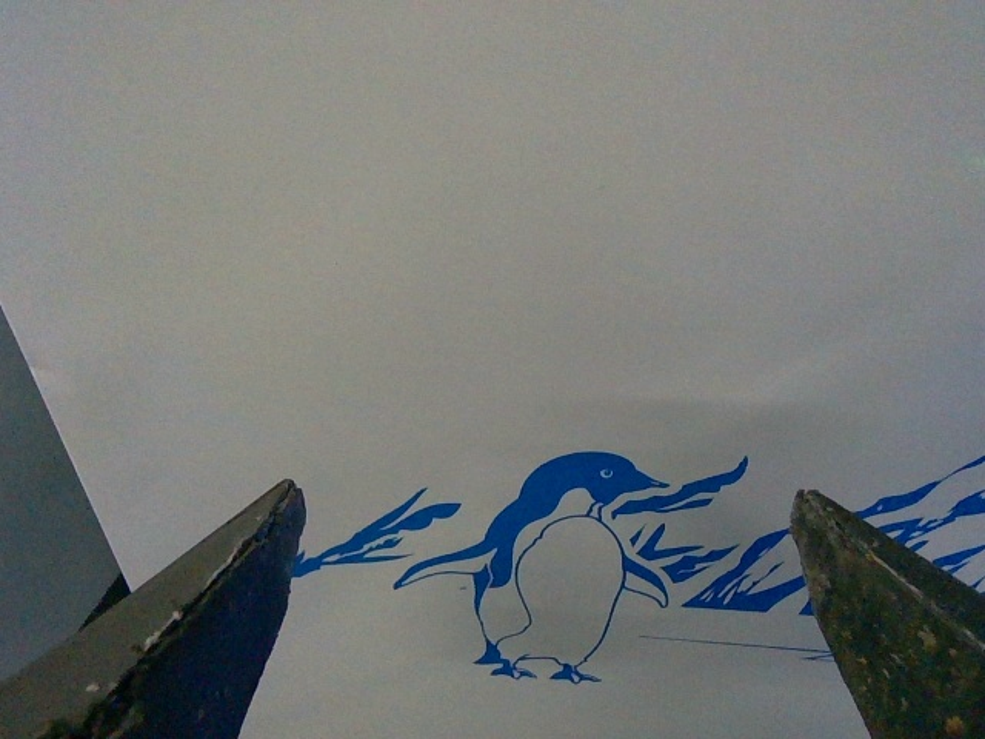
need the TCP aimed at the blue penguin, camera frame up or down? down
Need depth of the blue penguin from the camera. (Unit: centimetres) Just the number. 23.7
